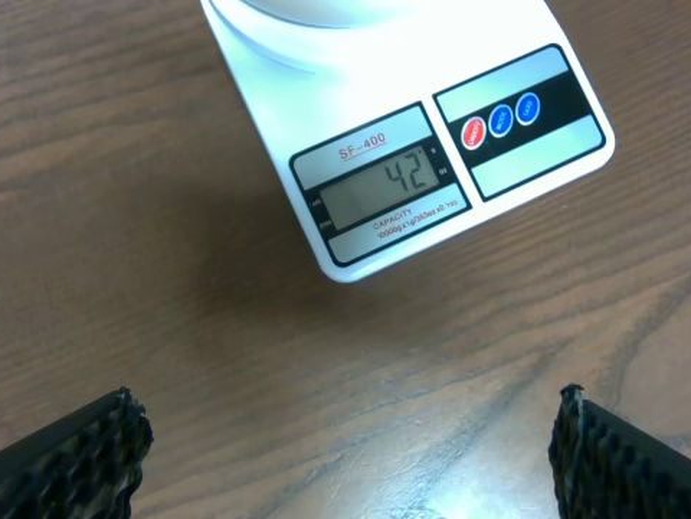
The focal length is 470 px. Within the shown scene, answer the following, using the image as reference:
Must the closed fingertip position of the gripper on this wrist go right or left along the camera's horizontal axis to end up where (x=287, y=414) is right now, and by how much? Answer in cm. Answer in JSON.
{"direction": "left", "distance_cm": 2.7}

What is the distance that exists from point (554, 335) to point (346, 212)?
0.112 meters

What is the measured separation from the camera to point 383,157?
0.697 feet

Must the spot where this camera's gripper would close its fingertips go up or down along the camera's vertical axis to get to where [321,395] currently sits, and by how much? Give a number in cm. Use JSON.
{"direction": "down", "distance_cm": 2.8}

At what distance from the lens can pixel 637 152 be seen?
230 mm

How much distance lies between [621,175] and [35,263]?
0.289m

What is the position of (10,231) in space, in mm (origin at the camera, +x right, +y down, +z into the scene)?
(-163, -14, 229)

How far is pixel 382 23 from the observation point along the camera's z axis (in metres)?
0.198

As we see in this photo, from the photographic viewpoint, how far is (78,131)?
9.37 inches

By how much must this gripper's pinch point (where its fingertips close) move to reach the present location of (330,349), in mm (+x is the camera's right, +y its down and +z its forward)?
(-8, 7, 120)

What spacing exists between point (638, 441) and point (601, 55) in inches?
9.07

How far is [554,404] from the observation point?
0.684 feet

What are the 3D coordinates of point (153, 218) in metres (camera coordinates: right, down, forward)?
(-0.093, -0.020, 0.228)

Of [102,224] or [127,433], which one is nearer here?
[127,433]

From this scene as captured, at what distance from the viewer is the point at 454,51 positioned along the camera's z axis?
0.218m

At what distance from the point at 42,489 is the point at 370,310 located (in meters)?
0.157

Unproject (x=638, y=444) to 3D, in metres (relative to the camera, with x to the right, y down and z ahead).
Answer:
(0.049, 0.031, 0.076)

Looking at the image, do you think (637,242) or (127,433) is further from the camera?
(637,242)

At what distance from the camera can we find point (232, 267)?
0.223 meters

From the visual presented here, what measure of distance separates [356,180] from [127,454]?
14.6cm

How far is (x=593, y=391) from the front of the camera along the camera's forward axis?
0.209 metres

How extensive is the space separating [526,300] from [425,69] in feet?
0.385

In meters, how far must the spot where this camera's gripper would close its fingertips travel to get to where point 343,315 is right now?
0.123

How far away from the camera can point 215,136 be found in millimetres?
236
